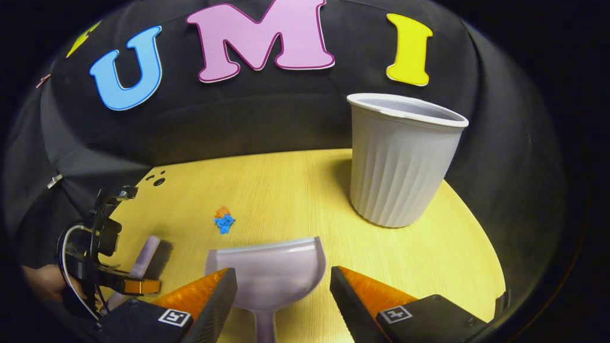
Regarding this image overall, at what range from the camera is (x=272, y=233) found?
0.343 m

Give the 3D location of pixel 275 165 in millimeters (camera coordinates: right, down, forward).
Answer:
(-89, -21, 566)

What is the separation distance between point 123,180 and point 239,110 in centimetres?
59.2

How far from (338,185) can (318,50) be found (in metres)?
0.421

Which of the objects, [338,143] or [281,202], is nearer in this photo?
[281,202]

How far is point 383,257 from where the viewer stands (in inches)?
11.22

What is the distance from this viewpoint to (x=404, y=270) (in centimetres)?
25.5

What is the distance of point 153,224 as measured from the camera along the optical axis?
0.342 meters

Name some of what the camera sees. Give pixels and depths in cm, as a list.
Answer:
- trash (224, 219): 34.7 cm
- garbage bin (401, 162): 26.0 cm
- dustpan (269, 273): 25.8 cm

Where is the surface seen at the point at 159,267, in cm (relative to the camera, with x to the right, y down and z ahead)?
(-28.4, 21.1, 24.0)

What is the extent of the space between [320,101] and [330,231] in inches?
15.63

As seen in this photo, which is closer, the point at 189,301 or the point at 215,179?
the point at 189,301

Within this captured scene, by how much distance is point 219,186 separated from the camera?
0.480 meters

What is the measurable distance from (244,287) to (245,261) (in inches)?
2.24

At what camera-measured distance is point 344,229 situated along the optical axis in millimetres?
352

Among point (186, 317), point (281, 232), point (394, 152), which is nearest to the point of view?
point (186, 317)

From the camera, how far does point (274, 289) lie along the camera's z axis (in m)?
0.233

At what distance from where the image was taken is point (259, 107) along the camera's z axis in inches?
19.84
